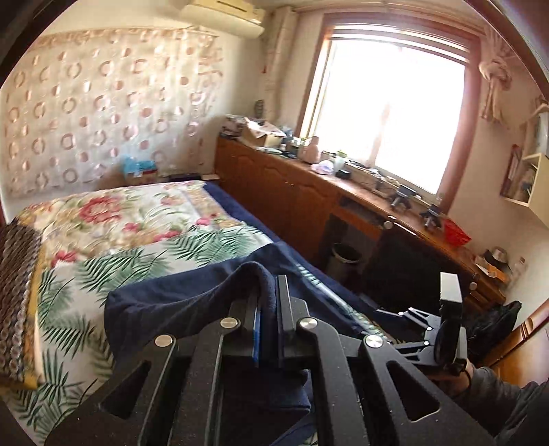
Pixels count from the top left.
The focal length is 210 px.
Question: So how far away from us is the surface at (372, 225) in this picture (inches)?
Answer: Roughly 44.8 inches.

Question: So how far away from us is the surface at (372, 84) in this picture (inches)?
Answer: Roughly 49.1 inches.

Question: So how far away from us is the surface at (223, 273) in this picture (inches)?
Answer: Roughly 13.9 inches.

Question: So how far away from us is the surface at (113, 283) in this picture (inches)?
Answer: Roughly 10.8 inches.

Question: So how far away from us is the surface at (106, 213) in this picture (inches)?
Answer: Roughly 32.3 inches.

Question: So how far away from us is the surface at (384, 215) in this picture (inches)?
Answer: Roughly 42.3 inches.

